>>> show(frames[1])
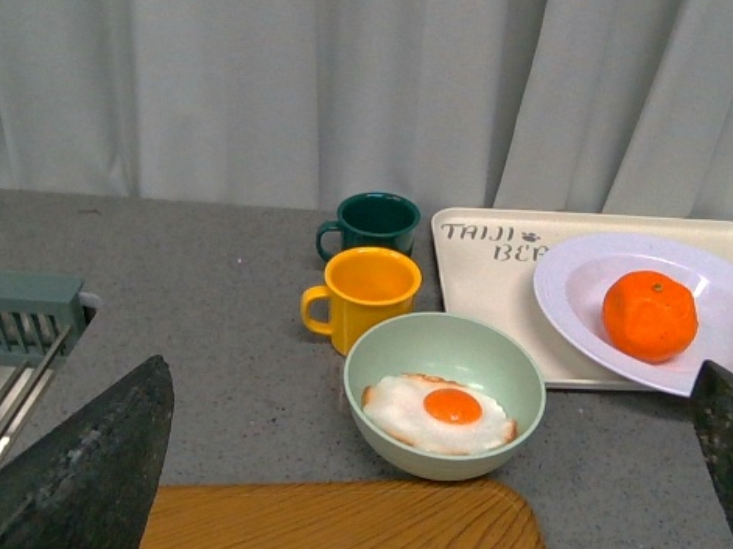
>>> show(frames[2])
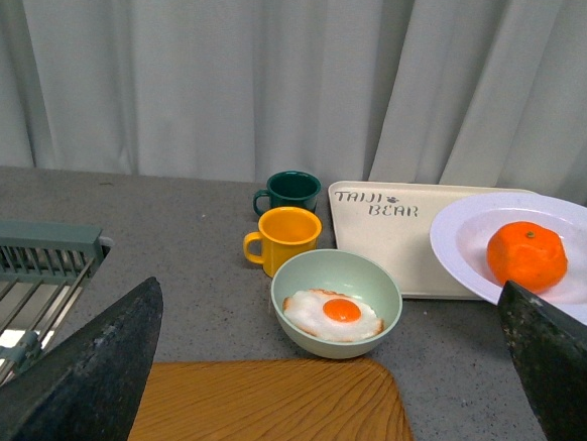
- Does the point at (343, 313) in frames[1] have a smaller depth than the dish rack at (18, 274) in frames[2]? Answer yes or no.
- Yes.
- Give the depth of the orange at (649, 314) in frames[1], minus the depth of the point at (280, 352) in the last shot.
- 73 millimeters.
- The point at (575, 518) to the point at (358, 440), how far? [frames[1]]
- ~152 millimeters.
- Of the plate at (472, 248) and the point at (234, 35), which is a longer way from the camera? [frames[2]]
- The point at (234, 35).
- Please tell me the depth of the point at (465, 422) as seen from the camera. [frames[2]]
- ~368 millimeters.
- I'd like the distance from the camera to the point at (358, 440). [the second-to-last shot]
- ~444 millimeters.
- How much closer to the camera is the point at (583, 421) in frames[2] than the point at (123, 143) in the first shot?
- 630 millimeters.
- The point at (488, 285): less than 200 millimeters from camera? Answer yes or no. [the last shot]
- No.
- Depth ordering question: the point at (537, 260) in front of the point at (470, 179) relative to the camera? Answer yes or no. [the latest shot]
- Yes.
